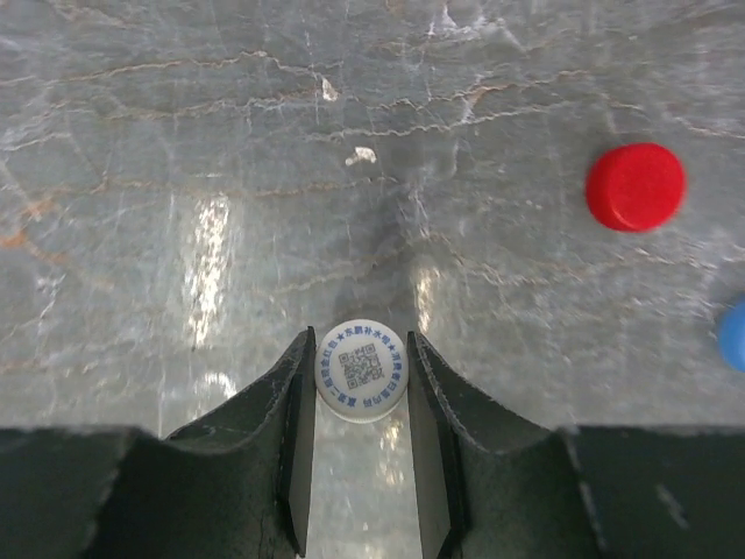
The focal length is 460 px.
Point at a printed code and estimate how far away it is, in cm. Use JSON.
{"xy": [362, 369], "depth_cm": 12.2}
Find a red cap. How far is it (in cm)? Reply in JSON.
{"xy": [634, 188], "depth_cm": 16.1}
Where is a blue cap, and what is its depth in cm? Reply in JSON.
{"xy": [733, 334], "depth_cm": 17.7}
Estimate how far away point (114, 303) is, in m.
0.173
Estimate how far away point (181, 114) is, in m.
0.162
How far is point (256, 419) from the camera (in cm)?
8.0
